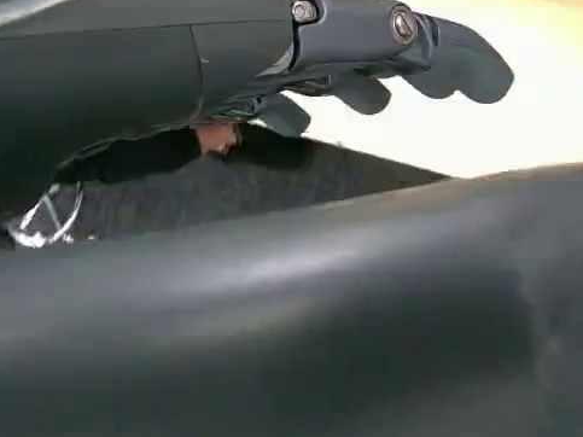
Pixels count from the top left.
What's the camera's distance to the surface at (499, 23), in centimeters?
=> It's roughly 40.7 centimeters from the lens.
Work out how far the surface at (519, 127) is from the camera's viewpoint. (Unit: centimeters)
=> I'd say 39.4 centimeters.
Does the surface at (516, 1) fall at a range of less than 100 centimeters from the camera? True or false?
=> True
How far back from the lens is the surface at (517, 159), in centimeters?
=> Depth: 39.3 centimeters.
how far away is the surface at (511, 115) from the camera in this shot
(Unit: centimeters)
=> 39.7 centimeters from the camera.
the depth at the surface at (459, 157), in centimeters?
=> Roughly 41.6 centimeters.
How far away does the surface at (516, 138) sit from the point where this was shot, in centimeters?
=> I'd estimate 39.5 centimeters.
